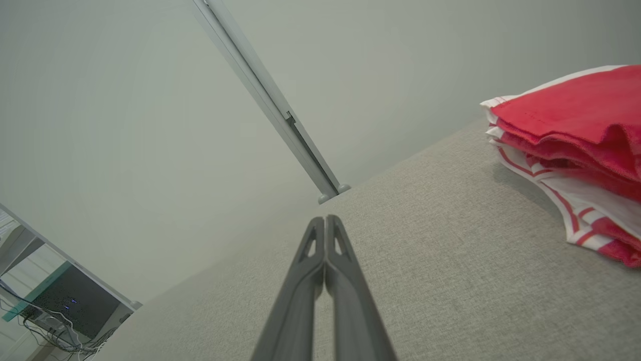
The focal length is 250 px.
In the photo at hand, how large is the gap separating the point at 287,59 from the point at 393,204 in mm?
487

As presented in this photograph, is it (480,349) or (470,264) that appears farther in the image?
(470,264)

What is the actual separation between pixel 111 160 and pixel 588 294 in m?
1.00

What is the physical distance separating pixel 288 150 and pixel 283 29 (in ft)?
0.96

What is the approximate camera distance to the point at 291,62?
23.77 inches

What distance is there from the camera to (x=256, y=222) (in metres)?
0.85

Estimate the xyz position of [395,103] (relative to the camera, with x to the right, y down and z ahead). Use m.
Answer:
(0.199, -0.256, 0.643)

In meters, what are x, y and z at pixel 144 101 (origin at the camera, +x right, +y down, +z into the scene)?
(-0.468, -0.268, 0.652)

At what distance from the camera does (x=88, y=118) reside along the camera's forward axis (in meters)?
0.67

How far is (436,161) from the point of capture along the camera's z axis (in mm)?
337

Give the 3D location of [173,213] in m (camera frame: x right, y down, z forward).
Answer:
(-0.491, 0.042, 0.827)

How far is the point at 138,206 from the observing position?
81.4cm

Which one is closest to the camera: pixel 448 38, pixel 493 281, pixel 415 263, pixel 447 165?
pixel 493 281

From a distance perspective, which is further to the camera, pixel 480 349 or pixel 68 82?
pixel 68 82

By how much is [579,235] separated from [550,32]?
68.7 centimetres

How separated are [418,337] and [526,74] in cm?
74.5

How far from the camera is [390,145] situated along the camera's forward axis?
703mm

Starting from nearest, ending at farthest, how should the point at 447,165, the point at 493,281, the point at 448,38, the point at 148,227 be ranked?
the point at 493,281 < the point at 447,165 < the point at 448,38 < the point at 148,227

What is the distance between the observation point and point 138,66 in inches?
24.04

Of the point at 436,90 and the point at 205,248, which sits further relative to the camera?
the point at 205,248

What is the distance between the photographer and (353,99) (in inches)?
25.29

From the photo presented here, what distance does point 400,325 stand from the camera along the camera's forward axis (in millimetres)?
182

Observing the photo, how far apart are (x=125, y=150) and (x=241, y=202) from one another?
0.36 m
